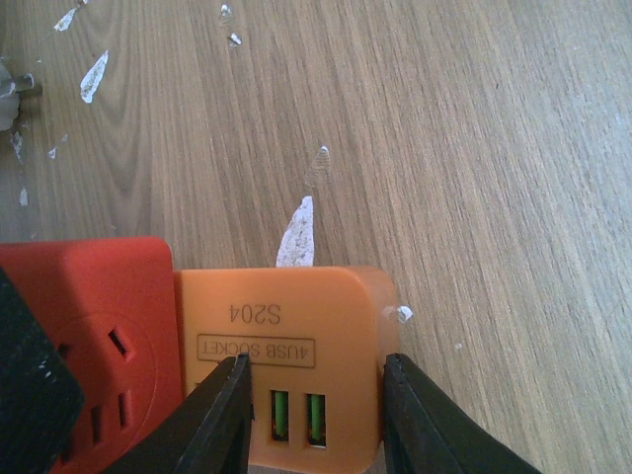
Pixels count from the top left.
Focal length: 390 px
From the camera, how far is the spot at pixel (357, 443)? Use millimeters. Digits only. 86
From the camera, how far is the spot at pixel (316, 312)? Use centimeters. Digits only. 8.9
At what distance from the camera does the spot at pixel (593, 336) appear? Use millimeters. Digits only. 98
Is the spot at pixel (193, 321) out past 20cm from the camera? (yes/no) no
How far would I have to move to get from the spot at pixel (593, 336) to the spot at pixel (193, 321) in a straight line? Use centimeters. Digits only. 10.3
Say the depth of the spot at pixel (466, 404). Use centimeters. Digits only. 10.8
